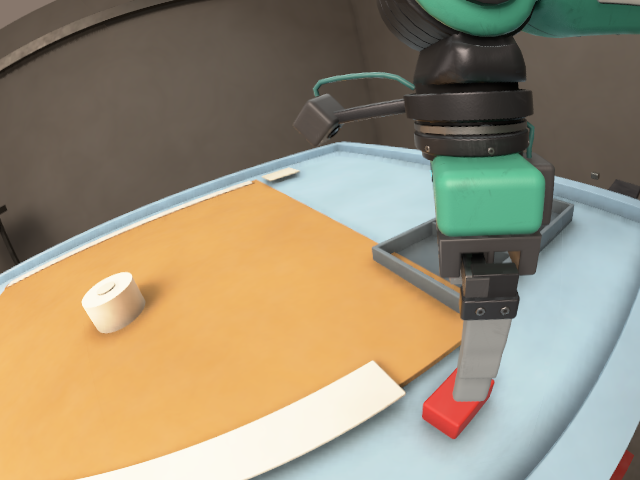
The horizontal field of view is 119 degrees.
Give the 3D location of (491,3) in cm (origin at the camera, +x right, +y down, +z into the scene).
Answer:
(6.7, -9.2, 8.2)

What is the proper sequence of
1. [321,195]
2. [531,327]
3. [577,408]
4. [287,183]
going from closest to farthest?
1. [577,408]
2. [531,327]
3. [321,195]
4. [287,183]

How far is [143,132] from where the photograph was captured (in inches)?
82.57

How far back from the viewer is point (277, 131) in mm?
2622

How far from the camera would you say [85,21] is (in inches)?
56.85

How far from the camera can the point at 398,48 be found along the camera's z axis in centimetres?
227.6

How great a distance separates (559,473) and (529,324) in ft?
0.653

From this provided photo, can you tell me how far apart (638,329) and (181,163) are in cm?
270.7

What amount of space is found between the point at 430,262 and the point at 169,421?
1.340ft

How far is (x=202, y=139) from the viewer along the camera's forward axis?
2.347 m

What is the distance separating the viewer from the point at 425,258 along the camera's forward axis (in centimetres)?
45.9

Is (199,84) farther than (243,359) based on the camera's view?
Yes

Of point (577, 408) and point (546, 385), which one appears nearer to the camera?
point (577, 408)

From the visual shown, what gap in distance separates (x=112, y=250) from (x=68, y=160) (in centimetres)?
187.3

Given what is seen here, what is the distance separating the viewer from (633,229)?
14.89 inches

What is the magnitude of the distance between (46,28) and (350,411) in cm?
311.8

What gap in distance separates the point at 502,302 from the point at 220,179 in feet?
4.103

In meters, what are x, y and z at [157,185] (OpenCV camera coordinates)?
(-1.350, -0.453, 2.290)

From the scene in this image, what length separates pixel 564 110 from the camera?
1.299 meters

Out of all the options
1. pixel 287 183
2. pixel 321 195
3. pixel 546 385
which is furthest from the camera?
pixel 287 183

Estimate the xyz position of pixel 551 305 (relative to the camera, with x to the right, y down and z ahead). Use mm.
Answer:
(294, 83, 309)

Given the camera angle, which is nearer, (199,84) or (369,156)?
(369,156)

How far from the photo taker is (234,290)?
47.7 cm
